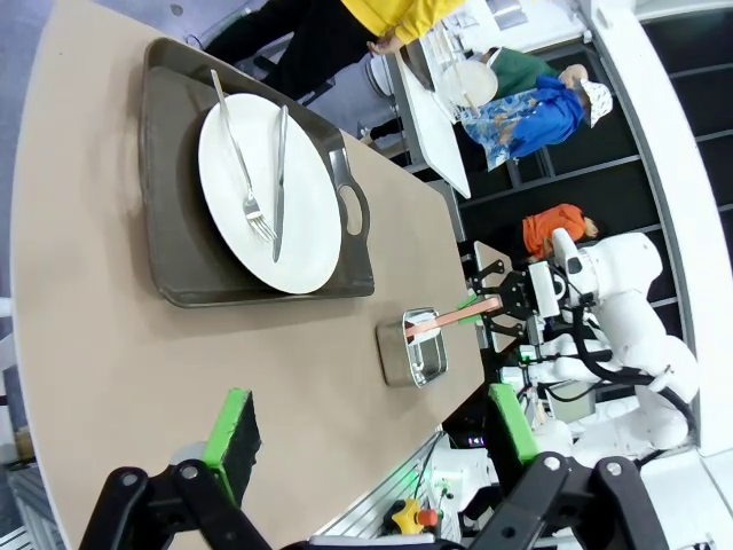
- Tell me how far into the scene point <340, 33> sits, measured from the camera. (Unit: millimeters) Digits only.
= 1088
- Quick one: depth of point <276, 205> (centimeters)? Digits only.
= 48.9
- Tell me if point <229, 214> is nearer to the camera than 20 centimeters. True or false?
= false
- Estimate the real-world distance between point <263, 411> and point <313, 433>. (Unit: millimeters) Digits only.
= 89
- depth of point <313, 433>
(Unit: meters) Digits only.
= 0.473
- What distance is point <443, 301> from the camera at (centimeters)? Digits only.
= 101.7
